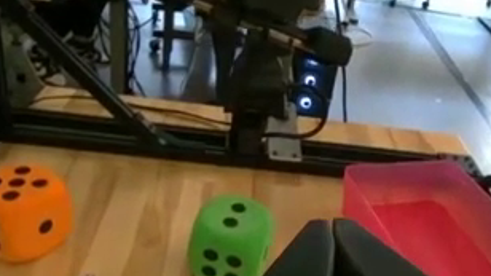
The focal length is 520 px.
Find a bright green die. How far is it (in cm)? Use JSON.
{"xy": [233, 228], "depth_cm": 55.2}
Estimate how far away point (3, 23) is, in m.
0.682
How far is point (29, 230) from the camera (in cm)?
54.8
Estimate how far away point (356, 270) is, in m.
0.083
